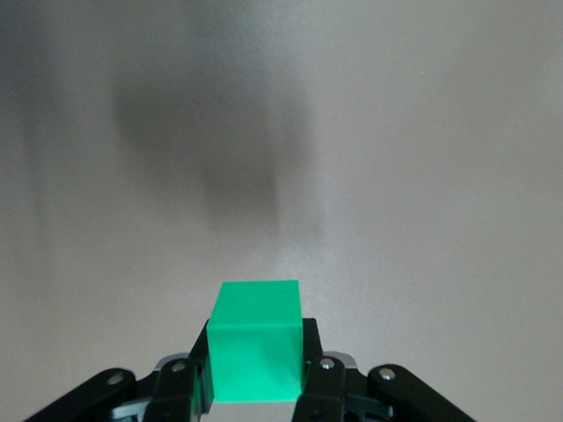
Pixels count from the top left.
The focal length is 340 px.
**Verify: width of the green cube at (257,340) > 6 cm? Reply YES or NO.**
NO.

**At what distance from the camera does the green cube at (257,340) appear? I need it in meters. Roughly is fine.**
Roughly 0.13 m.

